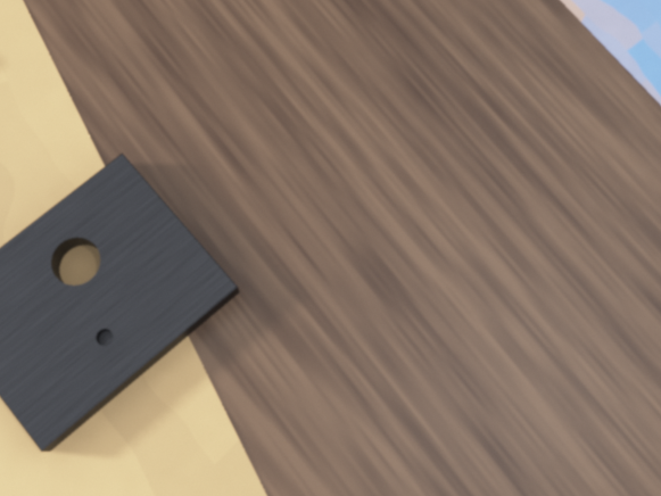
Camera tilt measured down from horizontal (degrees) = 76
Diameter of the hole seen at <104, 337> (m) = 0.006
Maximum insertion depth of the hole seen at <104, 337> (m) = 0.005
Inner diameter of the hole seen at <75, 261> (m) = 0.019
